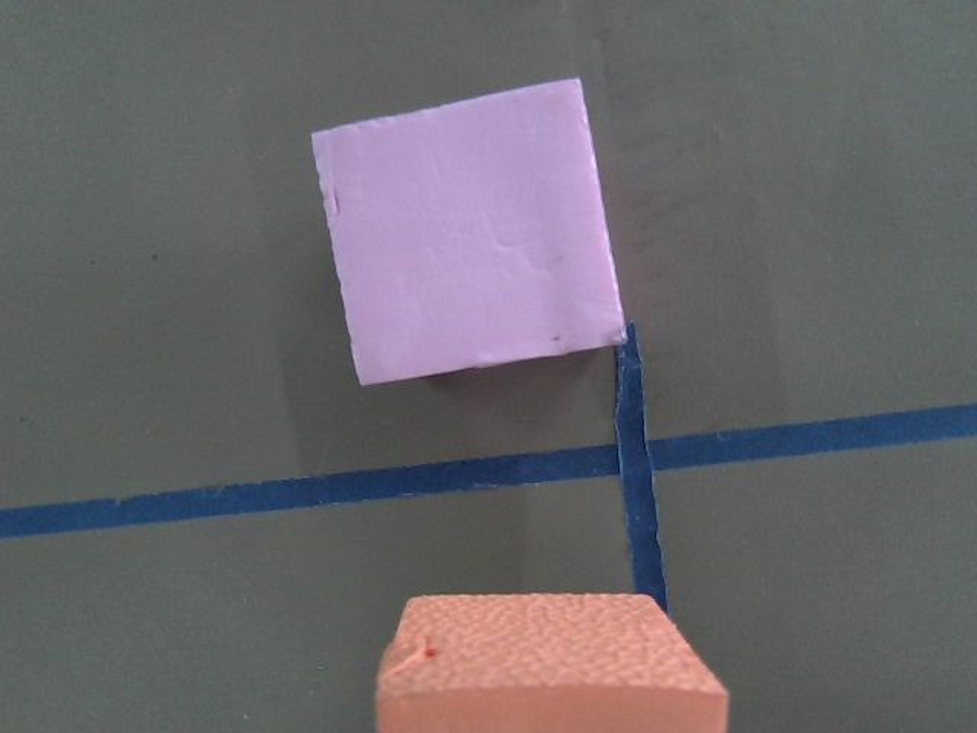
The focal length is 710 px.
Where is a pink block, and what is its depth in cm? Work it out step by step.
Position in the image: (464, 229)
Edges: (334, 261), (604, 209)
Apparent size = √((604 - 334)² + (261 - 209)²) = 275 px
Actual size ≈ 6.2 cm
Depth = focal length · actual size / apparent size = 710 · 6.2 / 275 = 16.0 cm
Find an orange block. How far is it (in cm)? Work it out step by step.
Position in the image: (550, 665)
Edges: (380, 663), (704, 663)
Apparent size = 704 - 380 = 324 px
Actual size ≈ 4.6 cm
Depth = focal length · actual size / apparent size = 710 · 4.6 / 324 = 10.1 cm
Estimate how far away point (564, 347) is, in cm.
15.9
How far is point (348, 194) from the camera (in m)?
0.161
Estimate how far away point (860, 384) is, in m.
0.211
